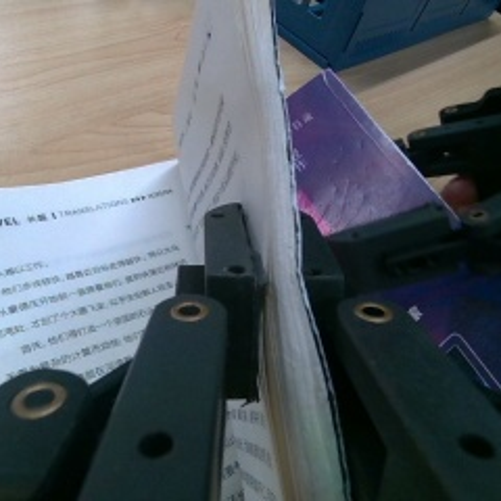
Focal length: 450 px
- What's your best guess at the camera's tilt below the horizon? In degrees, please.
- 50°
